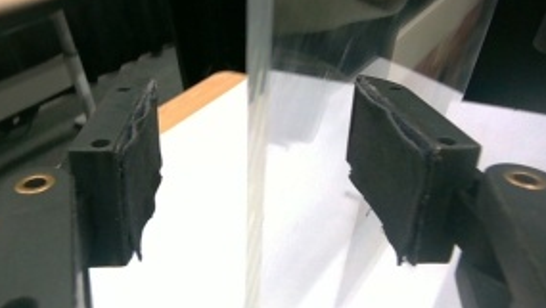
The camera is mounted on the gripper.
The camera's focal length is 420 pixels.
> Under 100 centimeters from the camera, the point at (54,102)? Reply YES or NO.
NO
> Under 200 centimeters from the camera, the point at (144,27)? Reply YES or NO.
NO
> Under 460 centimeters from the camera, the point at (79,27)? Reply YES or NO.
YES
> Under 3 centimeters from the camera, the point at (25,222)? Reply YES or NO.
NO
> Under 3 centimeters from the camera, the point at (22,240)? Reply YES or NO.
NO
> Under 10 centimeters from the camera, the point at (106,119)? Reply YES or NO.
YES
